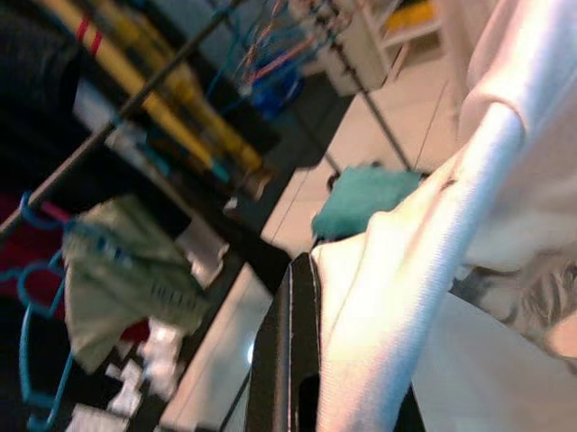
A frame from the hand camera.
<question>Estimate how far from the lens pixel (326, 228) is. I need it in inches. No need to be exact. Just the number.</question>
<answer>44</answer>
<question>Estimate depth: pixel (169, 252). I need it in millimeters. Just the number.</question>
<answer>659</answer>
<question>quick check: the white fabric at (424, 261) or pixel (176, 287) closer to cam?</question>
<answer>white fabric at (424, 261)</answer>
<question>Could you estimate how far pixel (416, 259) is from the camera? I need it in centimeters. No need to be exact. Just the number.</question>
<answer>6</answer>
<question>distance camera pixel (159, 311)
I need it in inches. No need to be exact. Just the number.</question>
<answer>23</answer>
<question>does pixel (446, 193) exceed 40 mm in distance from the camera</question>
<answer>yes</answer>
